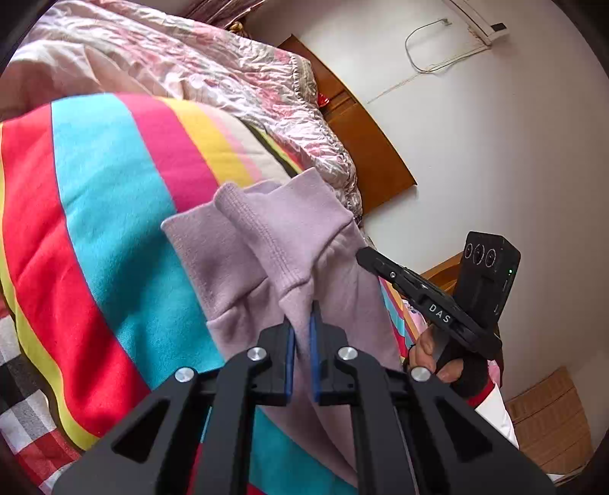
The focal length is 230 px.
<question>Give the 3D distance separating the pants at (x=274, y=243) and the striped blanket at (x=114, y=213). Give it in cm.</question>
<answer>~9.6 cm</answer>
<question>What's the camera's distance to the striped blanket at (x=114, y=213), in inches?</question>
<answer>~3.8 in</answer>
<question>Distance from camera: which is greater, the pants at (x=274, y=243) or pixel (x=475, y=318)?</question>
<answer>pixel (x=475, y=318)</answer>
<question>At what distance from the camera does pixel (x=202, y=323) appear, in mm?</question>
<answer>~115 mm</answer>
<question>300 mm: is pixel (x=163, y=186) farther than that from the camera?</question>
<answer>no</answer>
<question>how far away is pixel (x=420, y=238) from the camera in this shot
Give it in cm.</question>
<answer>~158.1 cm</answer>
